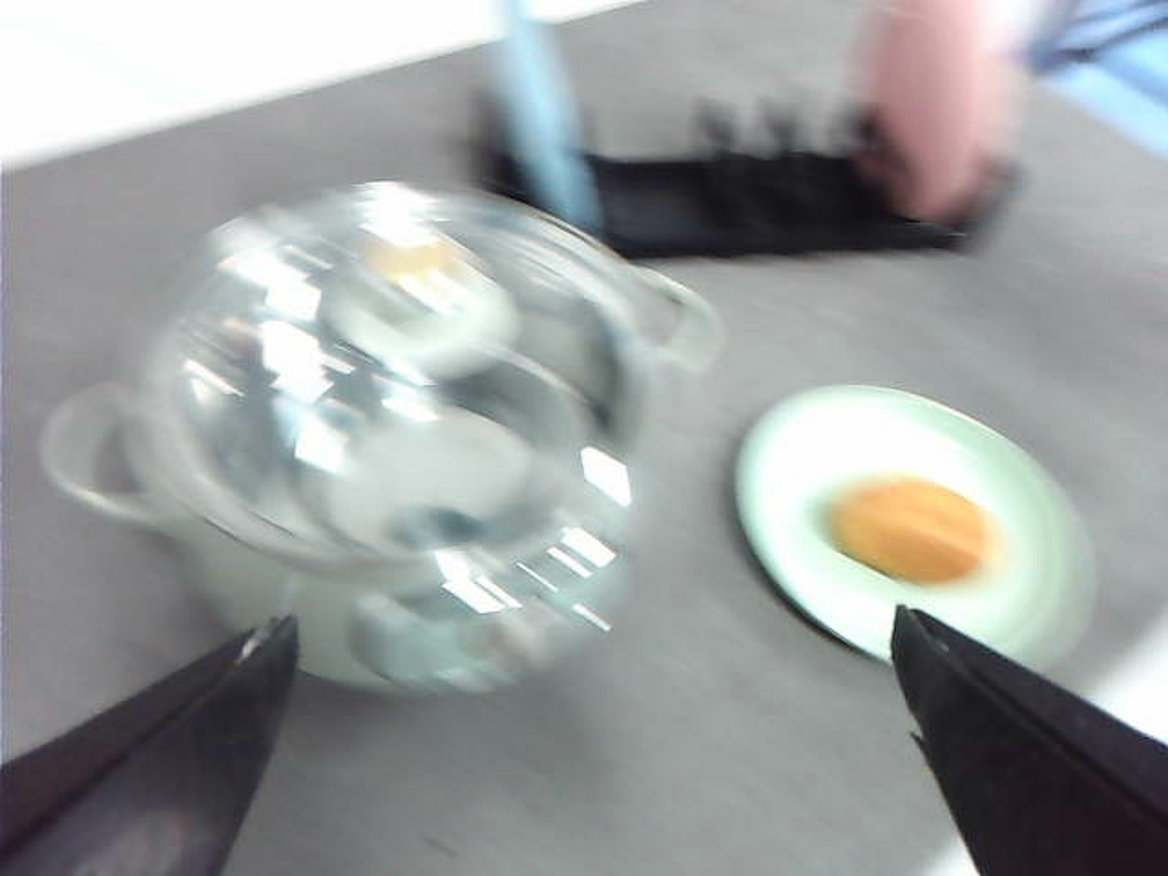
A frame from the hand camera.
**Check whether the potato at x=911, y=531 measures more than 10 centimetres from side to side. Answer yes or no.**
No

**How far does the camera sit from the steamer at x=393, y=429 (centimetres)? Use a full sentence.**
The range from the camera to the steamer at x=393, y=429 is 49 centimetres.

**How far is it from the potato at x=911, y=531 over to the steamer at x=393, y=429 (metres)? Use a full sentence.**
From the potato at x=911, y=531 to the steamer at x=393, y=429 it is 0.31 metres.

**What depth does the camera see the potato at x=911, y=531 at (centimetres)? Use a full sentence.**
The potato at x=911, y=531 has a depth from the camera of 48 centimetres.

